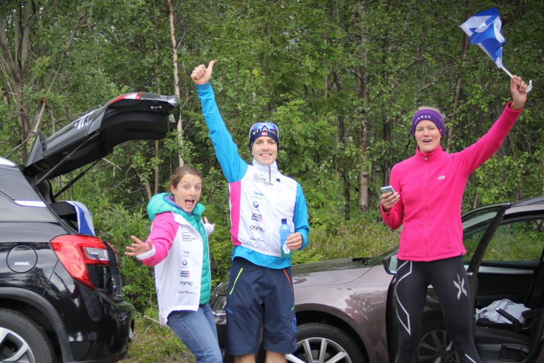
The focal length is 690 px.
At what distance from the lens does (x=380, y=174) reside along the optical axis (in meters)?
23.4

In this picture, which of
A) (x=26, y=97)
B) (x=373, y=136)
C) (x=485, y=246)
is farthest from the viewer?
(x=373, y=136)

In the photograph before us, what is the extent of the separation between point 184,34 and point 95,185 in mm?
4902

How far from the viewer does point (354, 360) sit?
508 centimetres

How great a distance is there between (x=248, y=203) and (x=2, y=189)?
1.67 meters

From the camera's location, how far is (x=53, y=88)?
1135 centimetres

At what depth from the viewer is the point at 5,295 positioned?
4.33 meters

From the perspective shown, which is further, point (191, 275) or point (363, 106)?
point (363, 106)

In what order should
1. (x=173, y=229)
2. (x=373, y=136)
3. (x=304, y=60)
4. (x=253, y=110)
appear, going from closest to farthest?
(x=173, y=229) < (x=253, y=110) < (x=304, y=60) < (x=373, y=136)

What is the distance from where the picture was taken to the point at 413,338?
4602 millimetres

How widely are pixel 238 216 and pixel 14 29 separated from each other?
337 inches

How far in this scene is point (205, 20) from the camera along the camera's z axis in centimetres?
1464

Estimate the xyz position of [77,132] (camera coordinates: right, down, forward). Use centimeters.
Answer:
(-139, -35, 491)

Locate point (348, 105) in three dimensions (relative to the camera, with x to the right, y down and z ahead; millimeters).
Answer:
(1858, -1847, 17278)

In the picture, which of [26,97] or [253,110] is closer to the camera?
[26,97]

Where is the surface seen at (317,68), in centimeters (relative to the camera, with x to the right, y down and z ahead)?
(99, -246, 1546)

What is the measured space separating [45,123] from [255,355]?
7.87 metres

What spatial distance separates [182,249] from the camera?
4.35 meters

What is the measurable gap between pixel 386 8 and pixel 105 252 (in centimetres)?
1292

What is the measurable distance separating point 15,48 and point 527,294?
28.9 feet

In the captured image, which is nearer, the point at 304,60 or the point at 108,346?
the point at 108,346

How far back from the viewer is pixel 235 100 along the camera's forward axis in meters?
12.6

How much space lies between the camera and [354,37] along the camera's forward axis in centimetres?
1579
